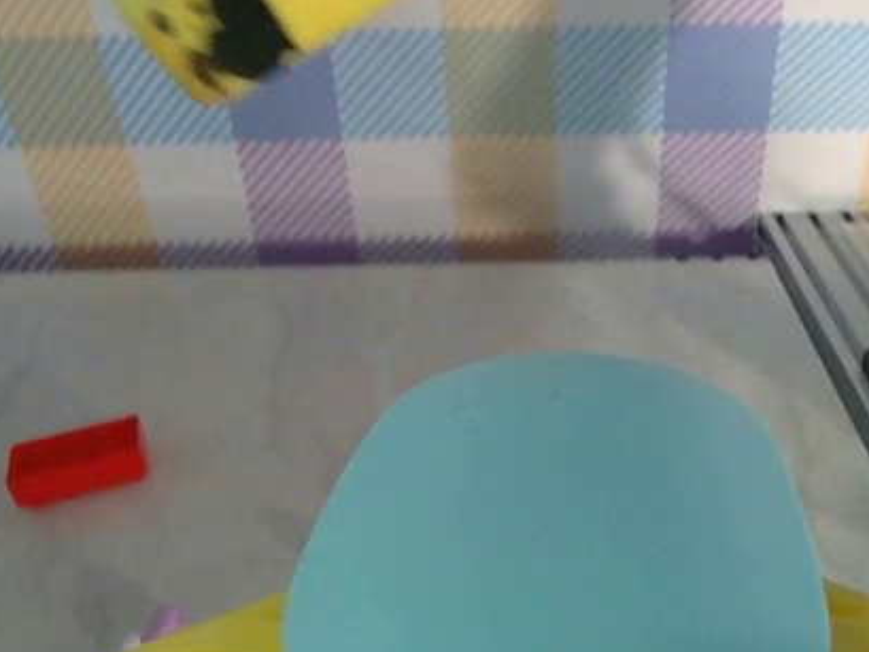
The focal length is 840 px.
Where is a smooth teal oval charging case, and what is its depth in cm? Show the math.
Pixel: (557, 599)
Opposite edges: (294, 584), (821, 584)
Size in the image = 821 − 294 = 527 px
Physical size ≈ 4.0 cm
Depth = focal length × physical size / size in the image = 840 × 4.0 / 527 = 6.4 cm
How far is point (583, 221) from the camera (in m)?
0.731
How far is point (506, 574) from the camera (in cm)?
6.3
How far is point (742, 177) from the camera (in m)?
0.715
